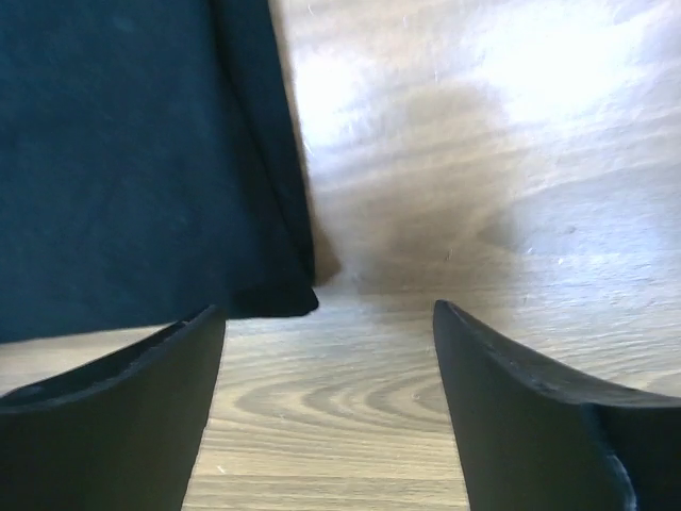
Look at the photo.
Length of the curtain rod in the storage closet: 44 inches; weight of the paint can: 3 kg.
Q1. lateral offset of the black t-shirt at column 129, row 160 from the end effector's fingertips. In millimetres, please.
A1. left by 83 mm

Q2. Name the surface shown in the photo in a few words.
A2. A light wood-grain surface

Q3. How deep is the black t-shirt at column 129, row 160 relative to the fingertips, in the gripper's pointing direction, in millimetres?
A3. 62 mm

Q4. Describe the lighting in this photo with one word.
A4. Bright

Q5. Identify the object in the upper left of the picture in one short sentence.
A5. It is a piece of dark, folded cloth.

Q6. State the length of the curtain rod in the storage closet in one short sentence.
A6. The curtain rod in the storage closet is 44 inches long.

